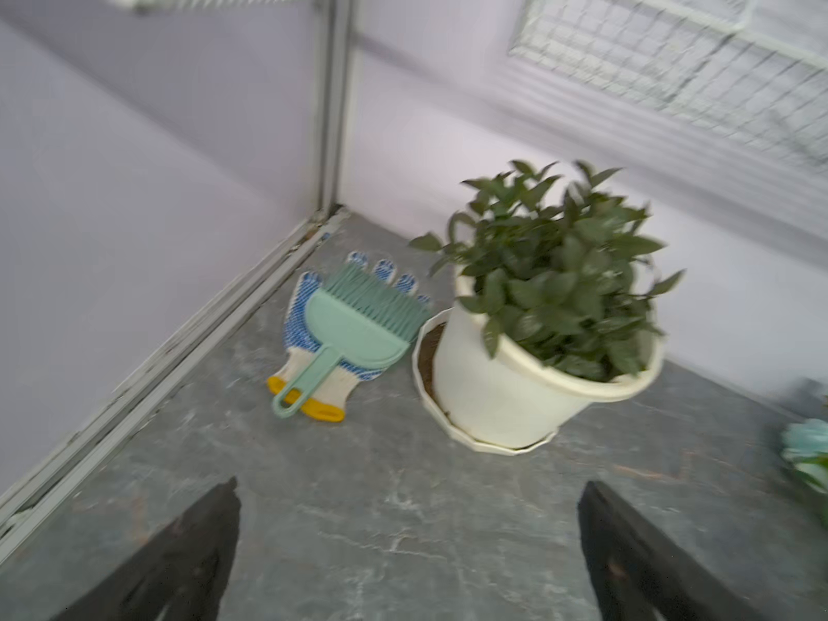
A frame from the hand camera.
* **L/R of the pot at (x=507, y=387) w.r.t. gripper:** Right
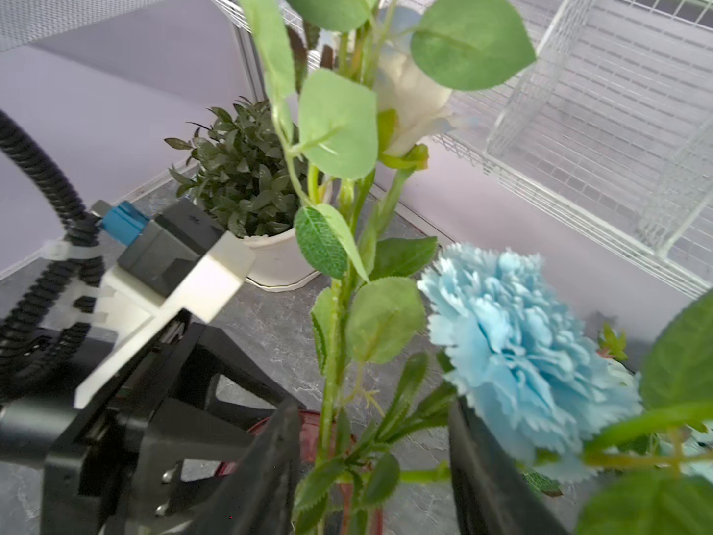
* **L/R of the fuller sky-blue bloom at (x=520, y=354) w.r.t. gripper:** Right
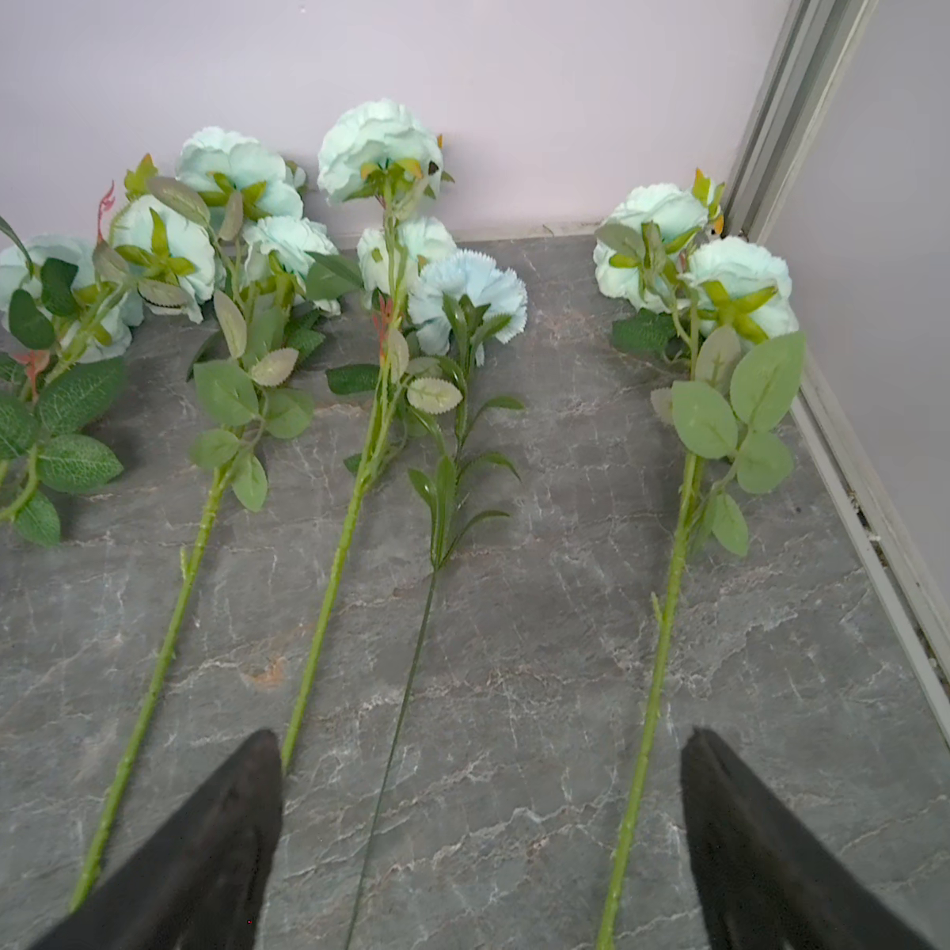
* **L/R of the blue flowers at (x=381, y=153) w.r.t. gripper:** Left
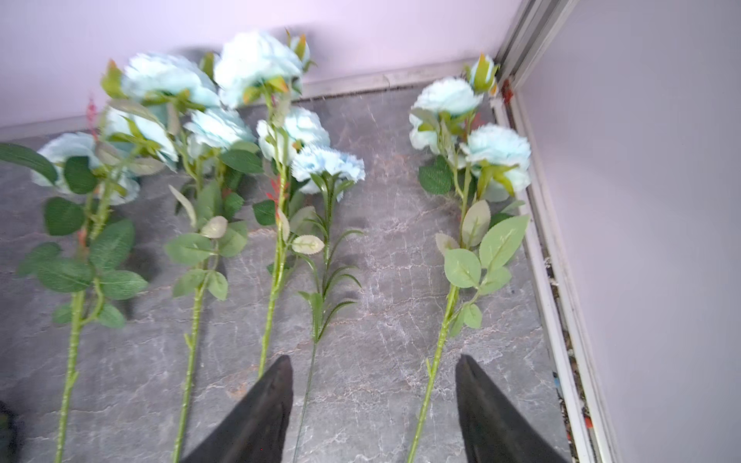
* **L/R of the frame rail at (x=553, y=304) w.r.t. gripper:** Right
